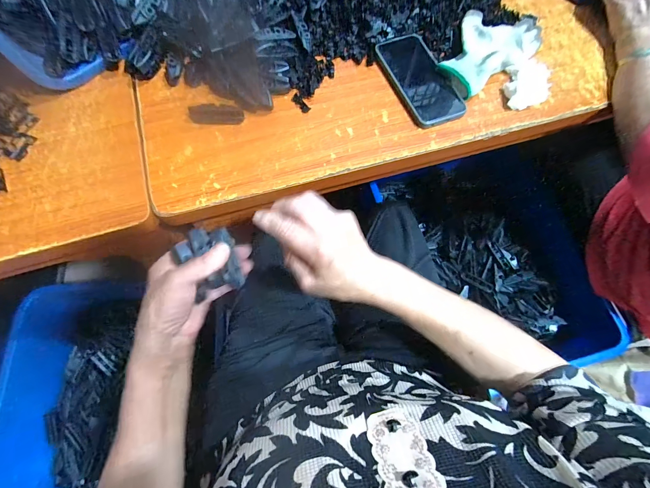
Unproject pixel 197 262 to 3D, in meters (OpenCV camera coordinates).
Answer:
(-0.135, 0.020, 0.321)

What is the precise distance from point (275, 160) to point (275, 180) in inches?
1.23

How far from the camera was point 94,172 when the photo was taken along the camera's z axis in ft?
1.305

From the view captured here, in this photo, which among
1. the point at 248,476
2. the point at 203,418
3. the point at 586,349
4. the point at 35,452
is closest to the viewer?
the point at 248,476

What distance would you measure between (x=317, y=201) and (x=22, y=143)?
1.393ft

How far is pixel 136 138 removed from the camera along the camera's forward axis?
0.418m

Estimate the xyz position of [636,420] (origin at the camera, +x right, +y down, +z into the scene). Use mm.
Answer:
(253, 143, 247)

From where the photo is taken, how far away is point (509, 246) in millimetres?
807

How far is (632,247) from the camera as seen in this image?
576 millimetres

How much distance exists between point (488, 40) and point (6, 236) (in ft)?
2.332

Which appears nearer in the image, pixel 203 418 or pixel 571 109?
pixel 203 418

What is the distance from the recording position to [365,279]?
32.7 centimetres

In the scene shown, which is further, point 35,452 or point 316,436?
point 35,452

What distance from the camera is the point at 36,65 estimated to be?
407 millimetres

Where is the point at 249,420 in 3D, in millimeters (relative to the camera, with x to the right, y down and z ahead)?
(-87, 203, 351)

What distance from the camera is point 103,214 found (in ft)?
1.237

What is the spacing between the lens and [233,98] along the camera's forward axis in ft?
1.415

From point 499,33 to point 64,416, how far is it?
44.36 inches

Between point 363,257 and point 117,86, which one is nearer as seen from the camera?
point 363,257

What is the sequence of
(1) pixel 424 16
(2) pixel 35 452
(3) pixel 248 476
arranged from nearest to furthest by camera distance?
(3) pixel 248 476
(1) pixel 424 16
(2) pixel 35 452

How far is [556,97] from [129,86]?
25.31 inches

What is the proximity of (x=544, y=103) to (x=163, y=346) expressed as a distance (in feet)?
1.965

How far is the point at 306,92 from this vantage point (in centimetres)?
44.6
